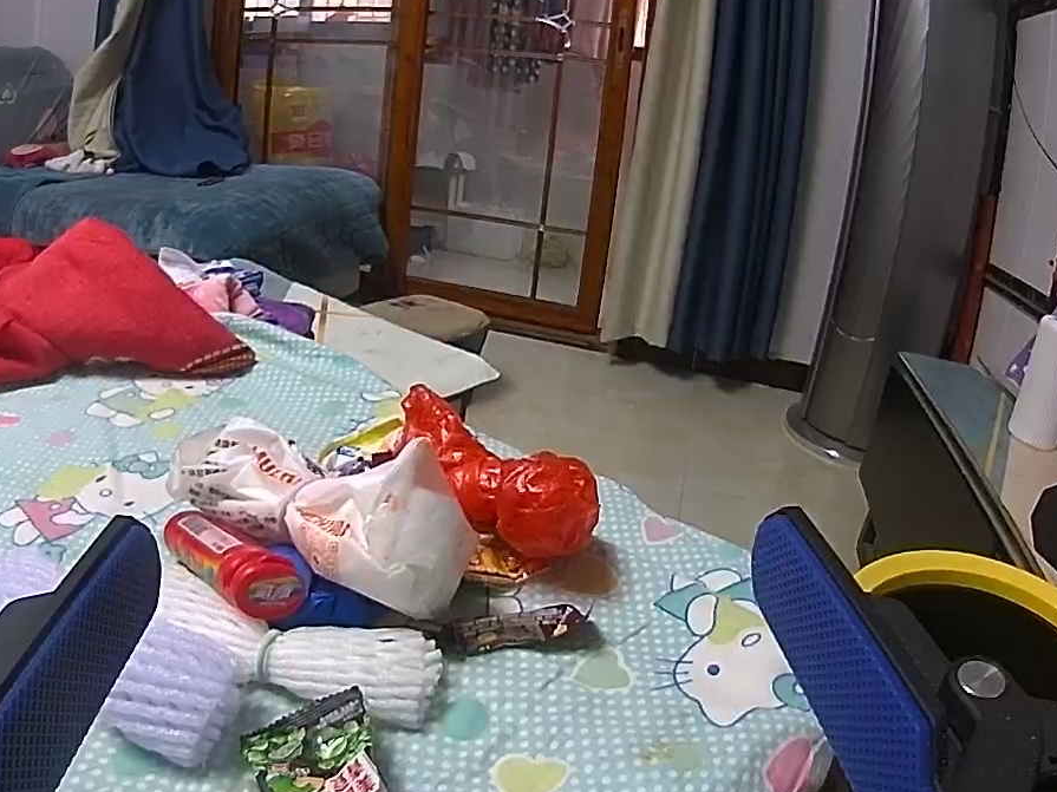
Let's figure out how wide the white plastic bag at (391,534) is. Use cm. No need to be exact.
About 6 cm.
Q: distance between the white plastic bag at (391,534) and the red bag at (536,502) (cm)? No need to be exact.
9 cm or so.
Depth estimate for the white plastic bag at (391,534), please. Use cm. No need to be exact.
The depth is 29 cm.
